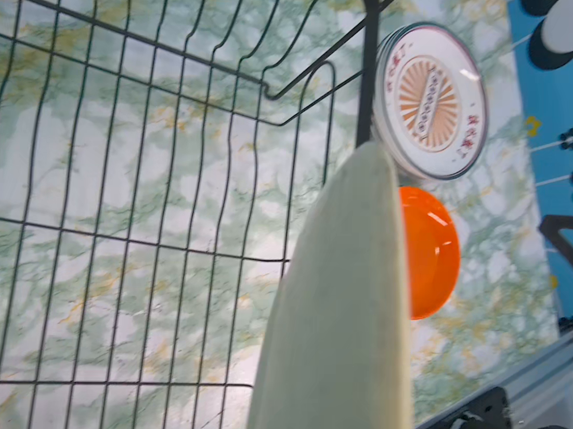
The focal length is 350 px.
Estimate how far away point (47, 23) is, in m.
0.298
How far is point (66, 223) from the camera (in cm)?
30.3
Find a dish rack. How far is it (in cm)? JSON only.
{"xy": [92, 283], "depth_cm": 31.0}
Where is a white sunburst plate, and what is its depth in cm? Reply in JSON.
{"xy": [428, 93], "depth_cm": 43.7}
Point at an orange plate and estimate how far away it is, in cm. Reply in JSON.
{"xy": [431, 236], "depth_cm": 44.5}
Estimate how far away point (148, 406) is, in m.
0.328
